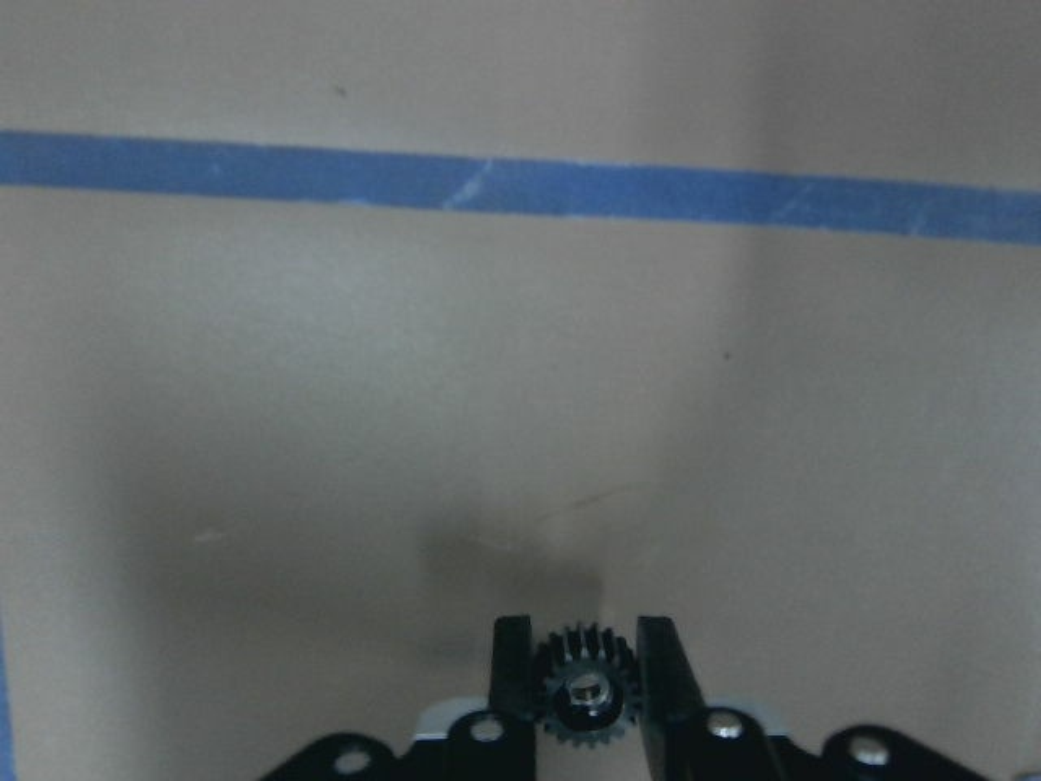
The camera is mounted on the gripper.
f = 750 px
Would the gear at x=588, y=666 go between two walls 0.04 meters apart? Yes.
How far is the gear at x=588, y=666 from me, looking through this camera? About 136 millimeters.
